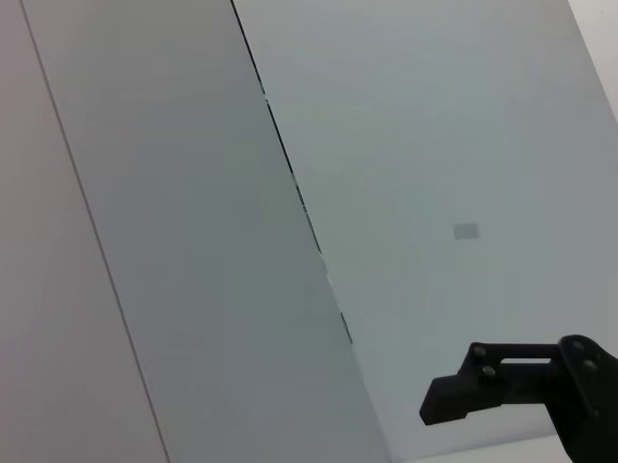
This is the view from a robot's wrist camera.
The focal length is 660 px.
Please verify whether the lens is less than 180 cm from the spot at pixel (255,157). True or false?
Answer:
True.
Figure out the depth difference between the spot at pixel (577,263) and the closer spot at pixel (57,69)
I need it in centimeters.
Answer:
23.5 cm.
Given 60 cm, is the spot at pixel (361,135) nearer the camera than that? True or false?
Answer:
False.
